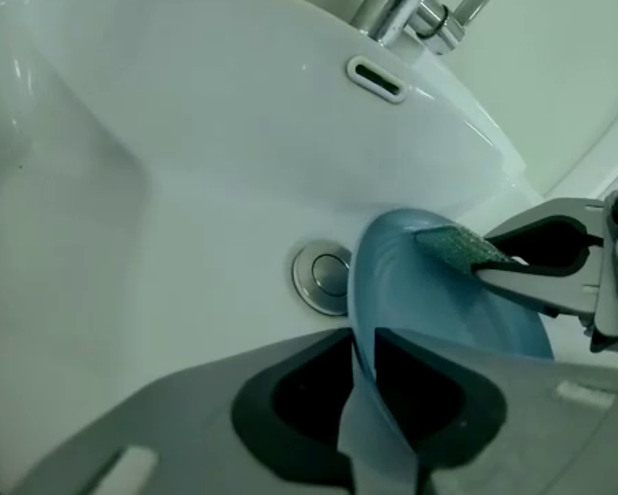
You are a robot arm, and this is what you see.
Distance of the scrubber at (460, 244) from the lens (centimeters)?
Somewhere near 13.0 cm.

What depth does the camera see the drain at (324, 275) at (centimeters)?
Roughly 15.4 cm.

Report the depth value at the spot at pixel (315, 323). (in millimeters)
About 139 mm.

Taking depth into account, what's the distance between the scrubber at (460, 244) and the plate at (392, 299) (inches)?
About 2.7 in, straight-line.

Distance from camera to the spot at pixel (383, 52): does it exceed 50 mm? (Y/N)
Y

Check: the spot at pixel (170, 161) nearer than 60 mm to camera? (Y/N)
N

